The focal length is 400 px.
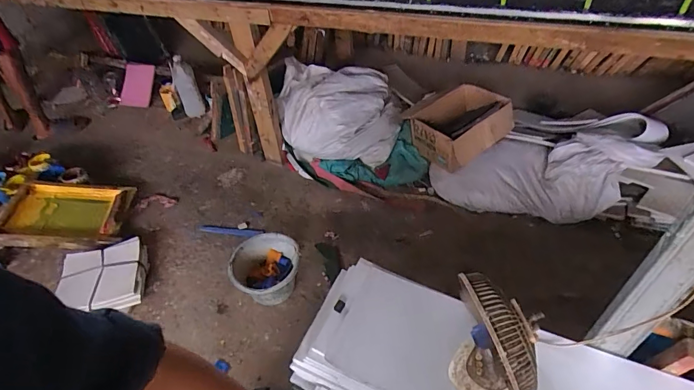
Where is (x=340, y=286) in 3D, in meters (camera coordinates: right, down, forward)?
(-0.018, 0.237, 1.025)

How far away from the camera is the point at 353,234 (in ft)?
5.329

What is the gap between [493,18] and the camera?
3.742ft

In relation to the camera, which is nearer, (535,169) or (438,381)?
(438,381)

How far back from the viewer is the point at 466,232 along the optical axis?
1.700m

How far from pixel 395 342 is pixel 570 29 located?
0.939m

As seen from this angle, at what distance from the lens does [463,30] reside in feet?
3.981

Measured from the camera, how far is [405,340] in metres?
0.904

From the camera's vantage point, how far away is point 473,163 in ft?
5.372

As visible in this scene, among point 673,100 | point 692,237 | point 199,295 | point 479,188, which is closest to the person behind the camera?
point 692,237

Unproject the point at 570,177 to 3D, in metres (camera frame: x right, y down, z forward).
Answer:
(0.862, -0.069, 1.524)

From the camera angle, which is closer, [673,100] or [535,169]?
[535,169]

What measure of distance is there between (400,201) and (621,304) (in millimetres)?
1067

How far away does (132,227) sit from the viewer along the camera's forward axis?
1.743 metres

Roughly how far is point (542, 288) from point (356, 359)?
916 mm

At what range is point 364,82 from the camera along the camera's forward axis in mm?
1832

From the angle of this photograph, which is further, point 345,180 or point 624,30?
point 345,180

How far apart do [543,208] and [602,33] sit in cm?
73.7

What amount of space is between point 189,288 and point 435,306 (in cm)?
95.7

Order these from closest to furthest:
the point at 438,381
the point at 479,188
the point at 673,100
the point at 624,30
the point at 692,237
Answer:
the point at 692,237 < the point at 438,381 < the point at 624,30 < the point at 479,188 < the point at 673,100

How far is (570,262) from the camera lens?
57.35 inches

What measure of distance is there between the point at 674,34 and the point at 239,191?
5.329 ft

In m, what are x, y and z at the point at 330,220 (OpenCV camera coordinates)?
(-0.073, 0.109, 1.710)
